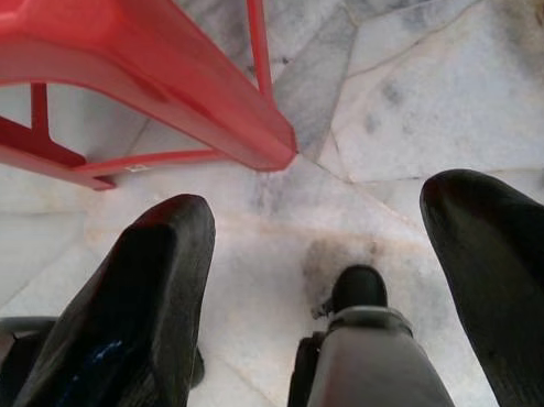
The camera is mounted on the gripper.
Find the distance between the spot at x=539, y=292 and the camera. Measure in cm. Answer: 6.4
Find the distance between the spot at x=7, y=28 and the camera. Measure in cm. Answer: 21.6
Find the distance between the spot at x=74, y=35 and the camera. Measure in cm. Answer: 22.5
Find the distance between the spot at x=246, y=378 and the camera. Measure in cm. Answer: 64.9
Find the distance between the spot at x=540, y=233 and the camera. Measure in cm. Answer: 6.9
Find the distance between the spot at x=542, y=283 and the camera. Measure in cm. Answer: 6.4
